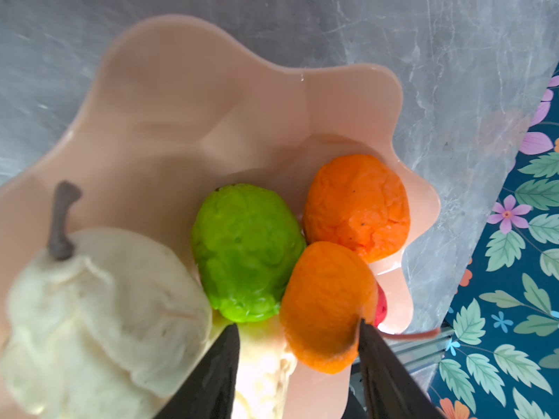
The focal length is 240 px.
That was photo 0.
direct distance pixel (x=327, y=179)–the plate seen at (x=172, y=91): 0.083 m
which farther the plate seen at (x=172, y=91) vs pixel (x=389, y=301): pixel (x=389, y=301)
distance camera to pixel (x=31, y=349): 0.070 m
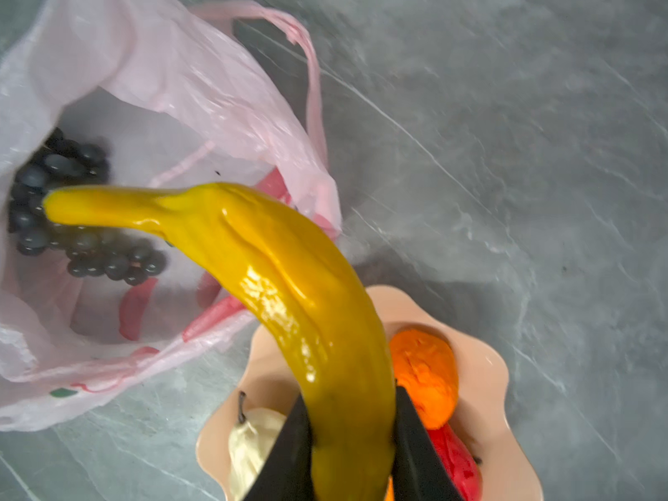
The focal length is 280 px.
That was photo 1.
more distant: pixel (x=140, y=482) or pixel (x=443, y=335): pixel (x=140, y=482)
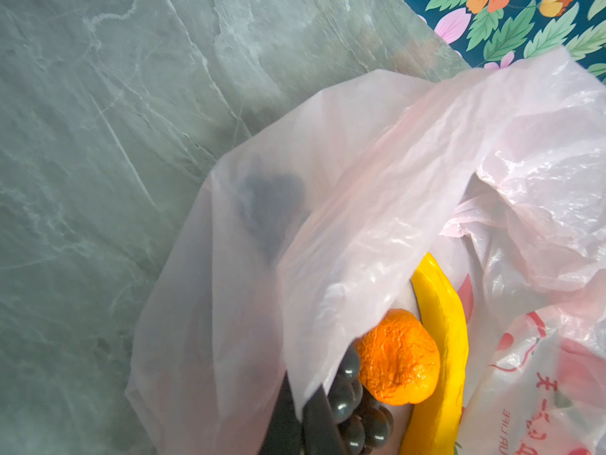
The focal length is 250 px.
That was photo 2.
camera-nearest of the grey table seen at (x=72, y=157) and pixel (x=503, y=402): the grey table seen at (x=72, y=157)
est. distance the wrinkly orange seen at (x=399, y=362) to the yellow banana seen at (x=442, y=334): 0.062 m
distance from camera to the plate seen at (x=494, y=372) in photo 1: 0.210 m
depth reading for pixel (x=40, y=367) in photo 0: 0.072 m
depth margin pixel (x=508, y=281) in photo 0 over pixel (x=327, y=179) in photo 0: 0.234 m
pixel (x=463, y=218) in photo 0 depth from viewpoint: 0.315 m
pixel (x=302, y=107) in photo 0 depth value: 0.117 m
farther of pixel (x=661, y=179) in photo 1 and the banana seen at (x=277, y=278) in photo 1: pixel (x=661, y=179) in photo 1
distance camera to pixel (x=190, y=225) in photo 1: 0.079 m
